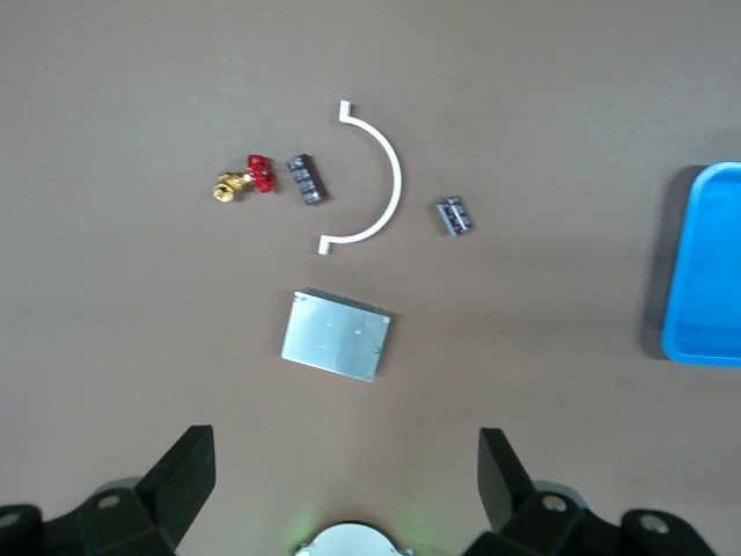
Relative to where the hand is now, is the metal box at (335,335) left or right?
Left.
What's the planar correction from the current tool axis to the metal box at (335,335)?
Left by 0.044 m and down by 0.048 m.
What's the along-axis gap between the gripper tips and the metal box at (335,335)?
Approximately 0.445 m.
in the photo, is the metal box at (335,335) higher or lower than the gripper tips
Higher.
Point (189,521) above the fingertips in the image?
No.
